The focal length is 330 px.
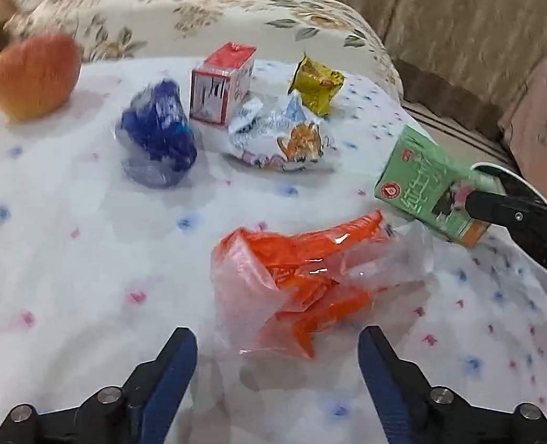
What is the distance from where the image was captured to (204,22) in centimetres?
79.0

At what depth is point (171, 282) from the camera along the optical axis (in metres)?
0.15

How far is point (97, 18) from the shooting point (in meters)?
0.80

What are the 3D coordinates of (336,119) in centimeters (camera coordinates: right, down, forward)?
(6.0, -10.0, 30.2)

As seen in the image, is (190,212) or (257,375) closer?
(257,375)

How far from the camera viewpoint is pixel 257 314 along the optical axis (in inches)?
4.36

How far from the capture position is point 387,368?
8.3cm

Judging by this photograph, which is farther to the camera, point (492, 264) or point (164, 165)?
point (492, 264)

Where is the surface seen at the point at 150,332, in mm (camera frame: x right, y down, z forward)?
(-54, 47, 128)

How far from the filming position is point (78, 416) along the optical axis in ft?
0.19

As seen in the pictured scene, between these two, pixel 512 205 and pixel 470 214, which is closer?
pixel 512 205

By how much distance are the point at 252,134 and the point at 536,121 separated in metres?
2.02

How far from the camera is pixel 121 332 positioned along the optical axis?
0.12 metres

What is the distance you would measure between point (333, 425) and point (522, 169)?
6.685ft

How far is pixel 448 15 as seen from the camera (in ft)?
4.73

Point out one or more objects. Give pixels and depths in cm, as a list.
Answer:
- orange wrapper (306, 278): 11.6 cm
- bedspread (0, 273): 12.8 cm

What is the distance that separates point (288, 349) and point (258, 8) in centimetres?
96.6

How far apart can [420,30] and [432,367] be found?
204.9 cm
